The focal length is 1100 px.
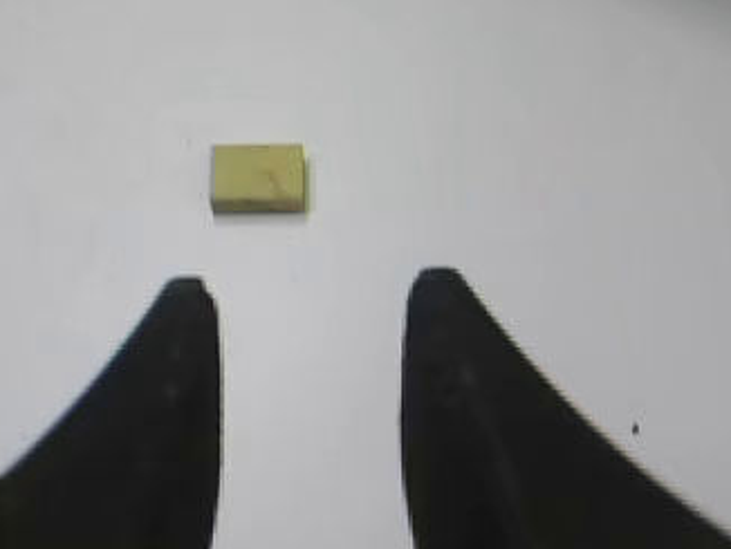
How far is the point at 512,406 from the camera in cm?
9.2

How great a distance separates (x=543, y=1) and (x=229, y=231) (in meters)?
0.143

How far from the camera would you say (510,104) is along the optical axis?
0.377 meters

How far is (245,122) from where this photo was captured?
14.67 inches

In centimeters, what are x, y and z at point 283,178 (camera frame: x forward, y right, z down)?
(35.3, -2.6, -3.1)

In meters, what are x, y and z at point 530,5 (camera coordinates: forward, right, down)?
(0.392, 0.060, -0.097)

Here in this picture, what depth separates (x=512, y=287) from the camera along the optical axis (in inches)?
13.90

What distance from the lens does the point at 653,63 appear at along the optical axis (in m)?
0.384

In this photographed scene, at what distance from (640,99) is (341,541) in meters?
0.177

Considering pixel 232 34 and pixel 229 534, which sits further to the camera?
pixel 232 34

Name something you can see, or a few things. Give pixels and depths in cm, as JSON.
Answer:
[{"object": "eraser", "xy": [258, 178], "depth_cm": 35.2}]

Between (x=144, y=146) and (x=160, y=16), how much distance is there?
0.174 feet

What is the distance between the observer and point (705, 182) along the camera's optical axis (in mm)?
368

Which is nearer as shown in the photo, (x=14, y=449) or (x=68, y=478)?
(x=68, y=478)

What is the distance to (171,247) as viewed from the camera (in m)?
0.356

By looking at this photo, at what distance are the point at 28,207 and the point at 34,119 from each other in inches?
1.29

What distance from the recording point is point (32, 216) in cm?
35.9

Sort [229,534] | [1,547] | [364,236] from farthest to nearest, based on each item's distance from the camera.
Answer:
[364,236] > [229,534] > [1,547]
